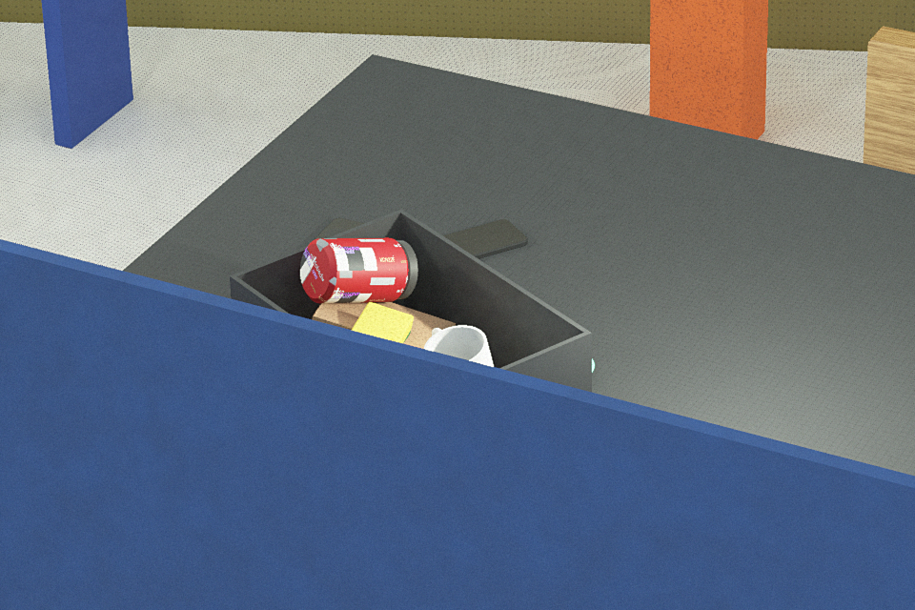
- Camera distance of the jar @ (358, 270), in cm? A rough figure will do.
- 425 cm
- Work out which of the surface at (263, 285) and the surface at (513, 117) is closer to the camera.
- the surface at (263, 285)
- At what distance from the camera does the surface at (364, 259) appear, in cm? A rough figure will do.
- 426 cm
- Guess how far the surface at (447, 285) is from the lens. Answer in cm. A rough figure will do.
- 436 cm
- Would you say the surface at (516, 312) lies more than 200 cm from where the camera is? (Y/N)
- Y
- From where this photo was taken, how far away is the surface at (378, 529), in cm? A rough figure will do.
- 384 cm
- How far away from the viewer does the surface at (538, 306) sit, in cm? A rough figure will do.
- 420 cm
